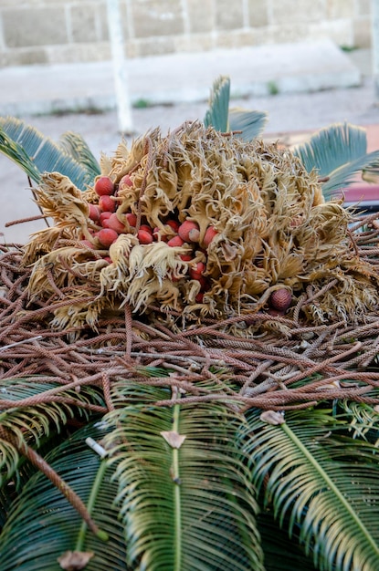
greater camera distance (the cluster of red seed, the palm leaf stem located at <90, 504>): The cluster of red seed.
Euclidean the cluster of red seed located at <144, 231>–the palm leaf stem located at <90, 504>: 0.43 m.
